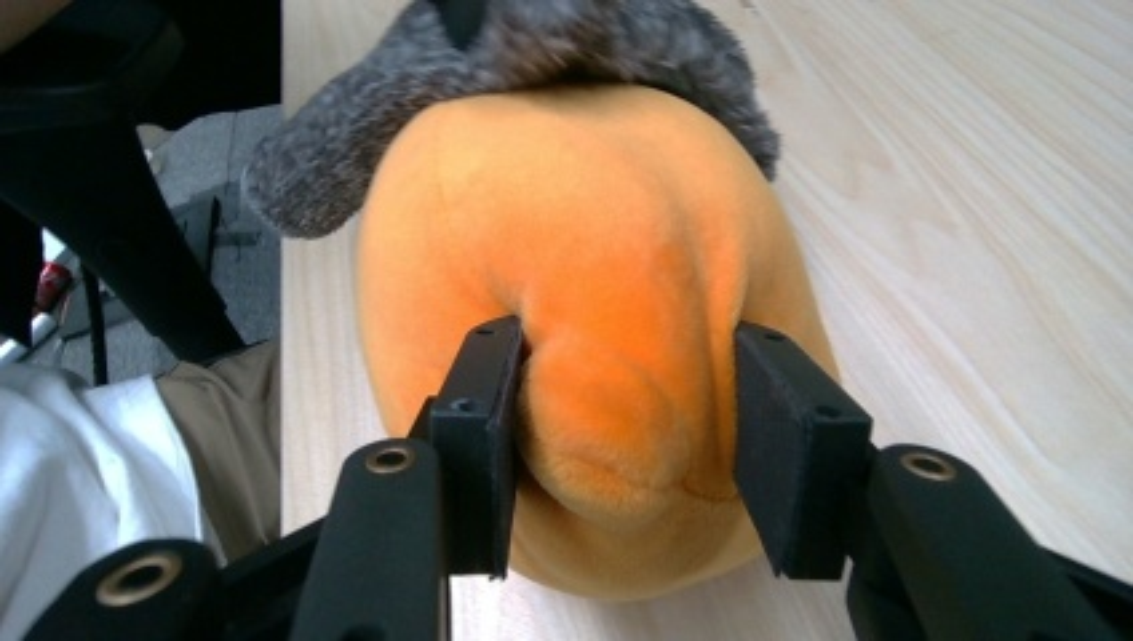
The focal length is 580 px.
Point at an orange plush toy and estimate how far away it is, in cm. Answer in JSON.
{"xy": [573, 206], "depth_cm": 9.3}
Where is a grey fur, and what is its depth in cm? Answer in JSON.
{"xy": [656, 44], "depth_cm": 14.2}
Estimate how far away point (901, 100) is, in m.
0.259
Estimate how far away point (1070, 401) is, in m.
0.175
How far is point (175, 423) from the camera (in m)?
0.301
